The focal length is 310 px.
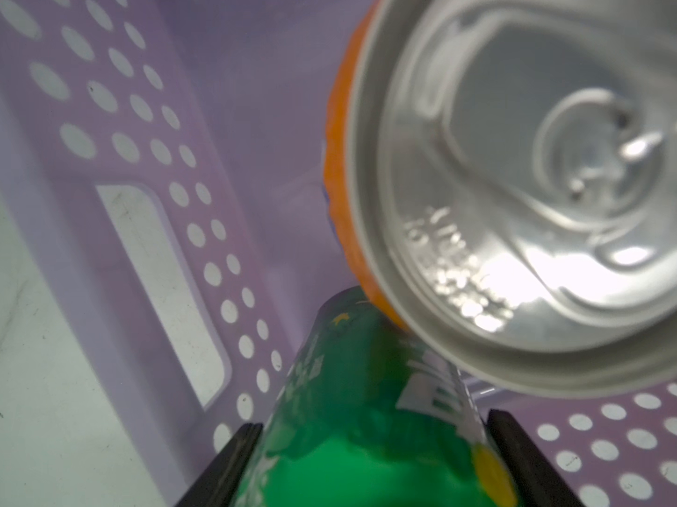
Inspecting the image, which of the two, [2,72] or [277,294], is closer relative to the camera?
[2,72]

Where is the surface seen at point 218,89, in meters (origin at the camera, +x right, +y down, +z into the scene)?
(-0.052, -0.066, 0.139)

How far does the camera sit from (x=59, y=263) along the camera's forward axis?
0.242ft

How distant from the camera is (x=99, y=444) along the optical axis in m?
0.186

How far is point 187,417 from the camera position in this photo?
8.6 centimetres

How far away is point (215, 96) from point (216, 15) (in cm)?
2.9

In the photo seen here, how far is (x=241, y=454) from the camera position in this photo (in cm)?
8.2

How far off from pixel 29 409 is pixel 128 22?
0.202 meters

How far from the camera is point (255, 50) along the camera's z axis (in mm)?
135

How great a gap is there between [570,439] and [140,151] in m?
0.201

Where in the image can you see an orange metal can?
(341,207)

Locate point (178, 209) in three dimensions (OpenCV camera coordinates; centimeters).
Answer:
(-5.4, -1.4, 10.9)

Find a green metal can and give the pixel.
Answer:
(357, 459)

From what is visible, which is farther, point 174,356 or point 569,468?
point 569,468

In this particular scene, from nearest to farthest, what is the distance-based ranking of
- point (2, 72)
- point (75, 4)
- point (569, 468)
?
point (2, 72) < point (75, 4) < point (569, 468)

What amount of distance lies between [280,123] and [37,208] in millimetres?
91

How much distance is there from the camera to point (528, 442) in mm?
85

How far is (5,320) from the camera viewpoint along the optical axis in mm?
175

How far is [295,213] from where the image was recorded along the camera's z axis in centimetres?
14.7
